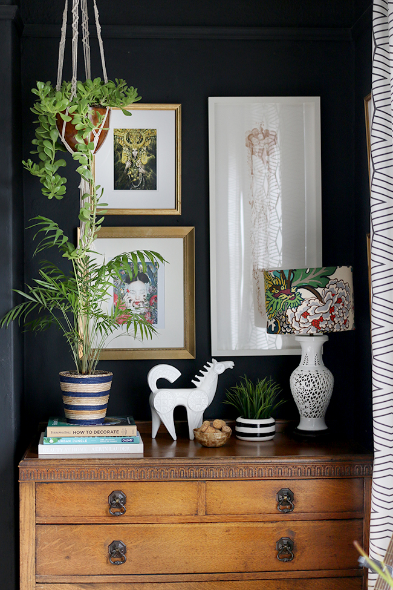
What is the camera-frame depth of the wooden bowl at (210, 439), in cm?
211.5
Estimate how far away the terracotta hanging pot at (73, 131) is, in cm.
207.4
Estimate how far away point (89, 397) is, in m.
2.090
